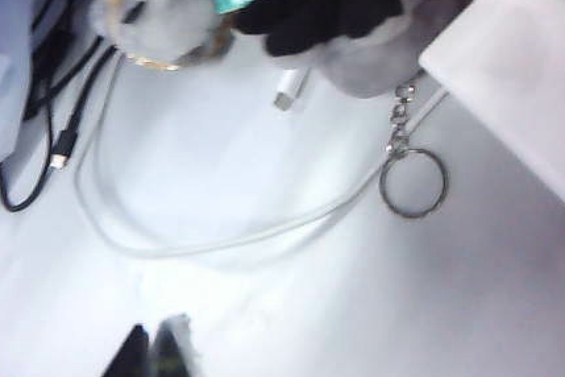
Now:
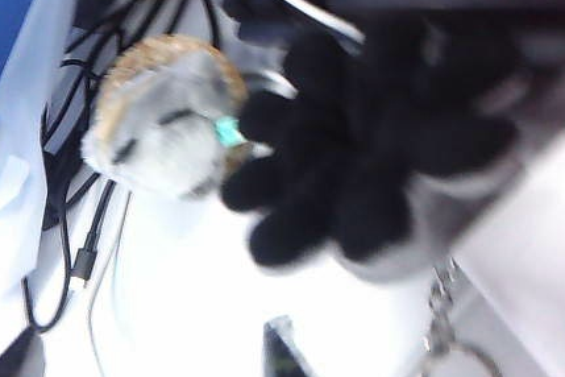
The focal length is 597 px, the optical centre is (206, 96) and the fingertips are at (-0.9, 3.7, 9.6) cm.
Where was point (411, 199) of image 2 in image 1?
out of view
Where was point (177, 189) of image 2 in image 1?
[176, 51]
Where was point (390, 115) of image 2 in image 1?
out of view
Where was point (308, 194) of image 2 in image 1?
[314, 9]
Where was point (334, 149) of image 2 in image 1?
out of view
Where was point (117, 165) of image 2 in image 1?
[125, 25]
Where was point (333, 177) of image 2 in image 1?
out of view
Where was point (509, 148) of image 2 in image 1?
out of view
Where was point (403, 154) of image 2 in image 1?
out of view
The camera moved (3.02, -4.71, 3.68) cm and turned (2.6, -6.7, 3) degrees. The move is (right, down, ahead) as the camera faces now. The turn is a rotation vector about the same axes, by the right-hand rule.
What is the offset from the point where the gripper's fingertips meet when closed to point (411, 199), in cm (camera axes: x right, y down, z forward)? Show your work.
Match in image 1: out of view, so can't triangulate
Depth by eye ≈ 12.9 cm
Right of the camera = (x - centre x) × depth / focal length = (411 - 206) × 12.9 / 597 = 4.4 cm
Down from the camera = (y - centre y) × depth / focal length = (199 - 96) × 12.9 / 597 = 2.2 cm
Offset = (right, down, depth) - fingertips = (4.4, 2.2, 12.9) - (-0.9, 3.7, 9.6) = (5.3, -1.5, 3.3) cm
Between the fingers? no
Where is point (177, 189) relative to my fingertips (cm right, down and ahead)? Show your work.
Match in image 1: (176, 51)
Lens distortion: small
Without the rotation = (176, 51) rotated by (-2.6, 6.7, -3) degrees = (244, 78)
Shift in y = 78 - 189 = -111 px
Pixels from centre = 78 - 96 = -18 px
Depth = (focal length × move down - pixels from centre × move ahead) / shift = (597 × (-4.71) - (-18) × 3.68) / (-111) = (-2811.87 - (-66.24)) / (-111) = -2745.63 / (-111) = 24.7 cm
Right of the camera = (x - centre x) × depth / focal length = (177 - 206) × 24.7 / 597 = -1.2 cm
Down from the camera = (y - centre y) × depth / focal length = (189 - 96) × 24.7 / 597 = 3.8 cm
Offset = (right, down, depth) - fingertips = (-1.2, 3.8, 24.7) - (-0.9, 3.7, 9.6) = (-0.3, 0.1, 15.1) cm
Between the fingers? no
